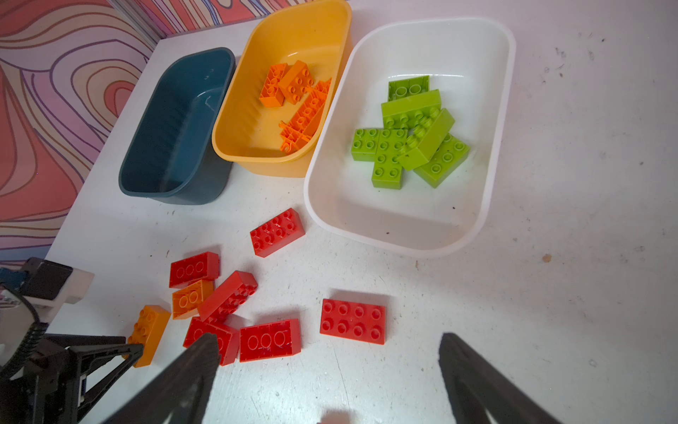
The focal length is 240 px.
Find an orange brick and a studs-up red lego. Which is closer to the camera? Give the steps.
Orange brick: pixel (154, 317), depth ≈ 31.2 cm
Studs-up red lego: pixel (356, 321), depth ≈ 23.1 cm
Depths: 23.1 < 31.2
Closer to the camera: studs-up red lego
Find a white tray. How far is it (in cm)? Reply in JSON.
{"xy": [420, 221], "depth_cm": 25.7}
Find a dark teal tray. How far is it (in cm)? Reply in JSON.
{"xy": [172, 170], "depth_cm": 42.2}
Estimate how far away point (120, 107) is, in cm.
61.0
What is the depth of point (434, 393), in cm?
20.9
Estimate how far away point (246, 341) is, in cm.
25.7
